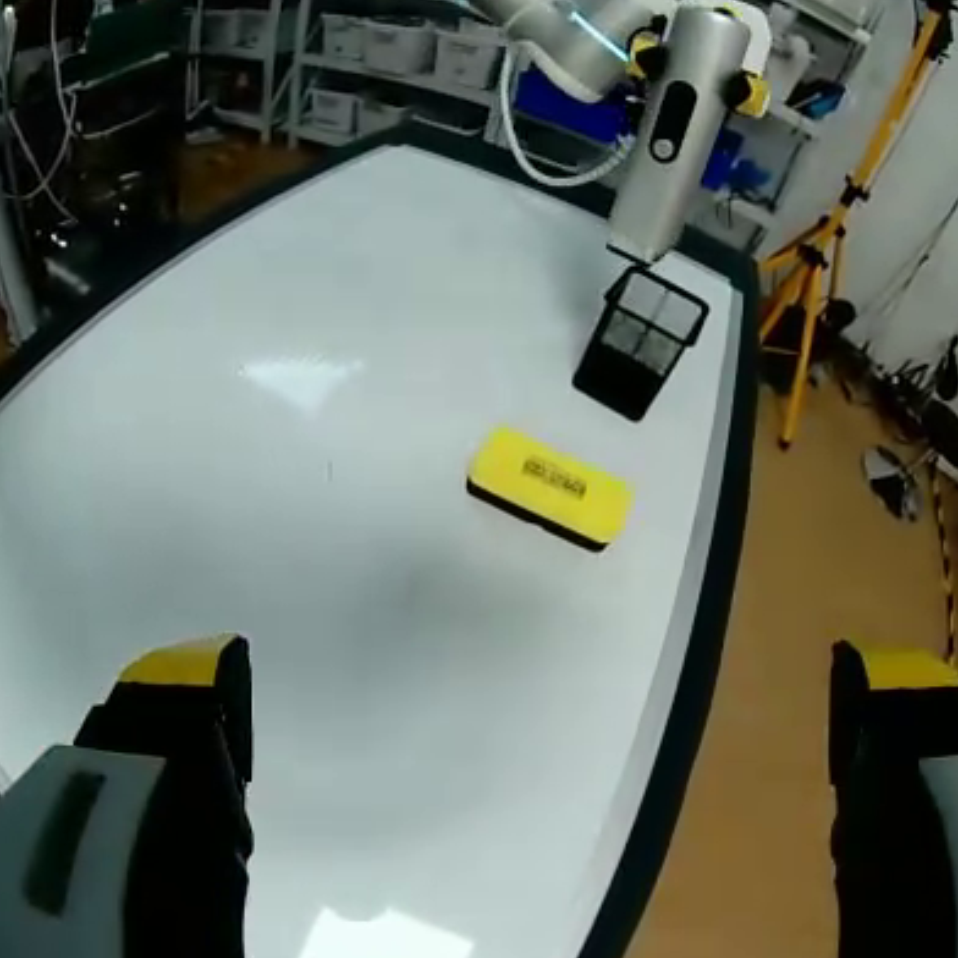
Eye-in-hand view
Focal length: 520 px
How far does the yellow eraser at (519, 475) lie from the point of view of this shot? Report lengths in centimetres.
34.5
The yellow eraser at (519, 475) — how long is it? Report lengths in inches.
4.2
